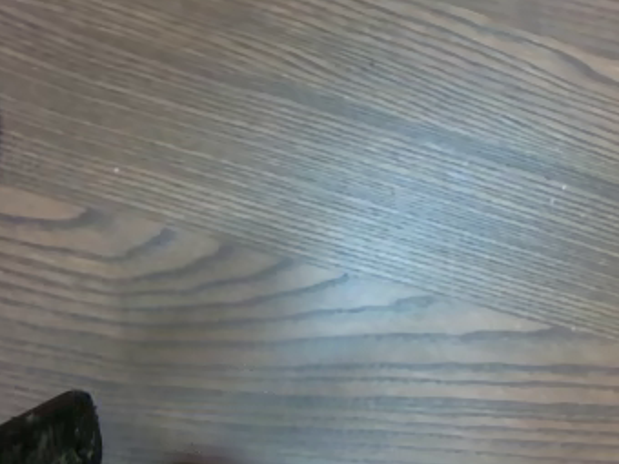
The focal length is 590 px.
| depth at the point at [468, 60] | 32.7 centimetres |
| the point at [110, 441] depth (from camera) | 30.4 centimetres |
| sensor-to-point at [192, 91] distance | 32.1 centimetres |
| lens-to-point at [477, 71] distance | 32.7 centimetres |
| the point at [563, 130] z-depth | 32.5 centimetres |
| the point at [390, 279] depth (from camera) | 31.5 centimetres |
| the point at [294, 6] z distance from camera | 32.7 centimetres |
| the point at [477, 71] ↔ the point at [294, 6] distance | 10.9 centimetres |
